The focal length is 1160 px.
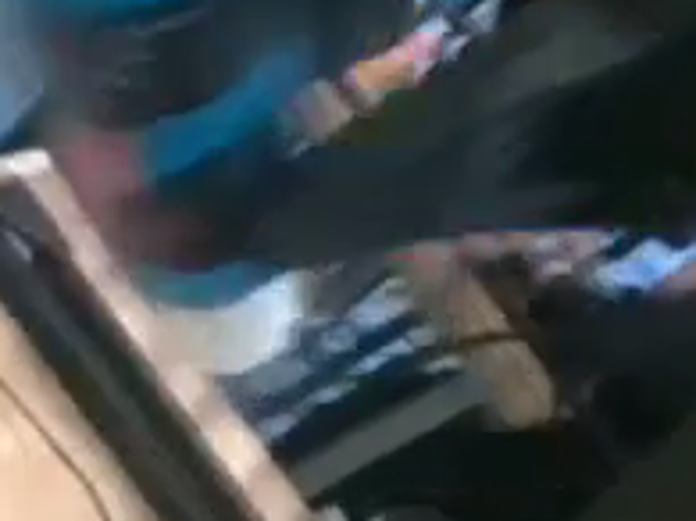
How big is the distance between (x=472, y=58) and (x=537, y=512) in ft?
6.061

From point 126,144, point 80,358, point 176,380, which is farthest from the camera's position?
point 176,380

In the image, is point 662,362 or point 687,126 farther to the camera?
point 662,362

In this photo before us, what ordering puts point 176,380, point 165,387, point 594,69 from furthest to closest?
point 176,380 → point 165,387 → point 594,69

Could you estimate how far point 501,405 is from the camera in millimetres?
1881

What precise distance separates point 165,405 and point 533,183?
53.2 centimetres

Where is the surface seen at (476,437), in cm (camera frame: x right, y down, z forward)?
(19.9, 28.9, 197.4)

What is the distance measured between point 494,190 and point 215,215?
0.148 feet

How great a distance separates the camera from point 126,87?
14.0 cm

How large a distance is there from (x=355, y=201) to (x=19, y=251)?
50.8 centimetres

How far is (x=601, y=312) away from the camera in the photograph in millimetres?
1981

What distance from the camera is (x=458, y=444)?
6.517 feet

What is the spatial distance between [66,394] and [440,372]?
1.350 metres

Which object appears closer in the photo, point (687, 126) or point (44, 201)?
point (687, 126)

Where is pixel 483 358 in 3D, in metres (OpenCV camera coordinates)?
(0.198, 0.154, 1.887)

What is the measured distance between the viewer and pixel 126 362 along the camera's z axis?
0.686 m

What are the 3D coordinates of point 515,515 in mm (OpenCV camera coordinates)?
(260, 414, 1964)

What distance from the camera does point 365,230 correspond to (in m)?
0.171

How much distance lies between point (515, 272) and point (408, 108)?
6.145ft

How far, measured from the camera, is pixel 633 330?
6.363 feet

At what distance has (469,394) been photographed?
1.899 m

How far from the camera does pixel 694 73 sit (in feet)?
0.600
